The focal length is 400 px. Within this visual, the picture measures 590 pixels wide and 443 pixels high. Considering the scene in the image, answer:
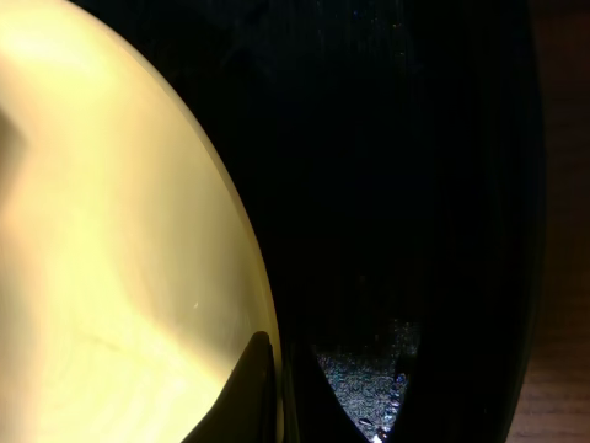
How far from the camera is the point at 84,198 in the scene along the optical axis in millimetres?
112

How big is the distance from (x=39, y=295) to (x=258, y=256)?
7.4 cm

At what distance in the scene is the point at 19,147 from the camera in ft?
0.38

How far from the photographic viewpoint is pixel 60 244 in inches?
4.58

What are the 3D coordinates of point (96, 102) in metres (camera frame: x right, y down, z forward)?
(-0.055, -0.033, 0.107)

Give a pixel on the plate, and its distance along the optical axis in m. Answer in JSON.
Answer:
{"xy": [105, 222], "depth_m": 0.111}

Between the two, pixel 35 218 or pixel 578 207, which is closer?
pixel 578 207

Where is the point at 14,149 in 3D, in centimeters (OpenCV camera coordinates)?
(-8.5, -2.2, 11.5)

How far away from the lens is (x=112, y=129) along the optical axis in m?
0.11

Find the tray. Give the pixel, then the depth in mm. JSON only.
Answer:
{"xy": [412, 185], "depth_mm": 100}

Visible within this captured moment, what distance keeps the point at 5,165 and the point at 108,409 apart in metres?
0.08

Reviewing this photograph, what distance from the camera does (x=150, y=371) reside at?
11.5 cm

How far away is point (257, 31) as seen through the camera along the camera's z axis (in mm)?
102

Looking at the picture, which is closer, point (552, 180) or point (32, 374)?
point (552, 180)

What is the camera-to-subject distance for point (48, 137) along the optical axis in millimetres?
112

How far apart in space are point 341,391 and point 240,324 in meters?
0.03

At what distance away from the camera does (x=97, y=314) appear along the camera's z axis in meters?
0.12

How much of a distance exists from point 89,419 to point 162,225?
6.9 cm
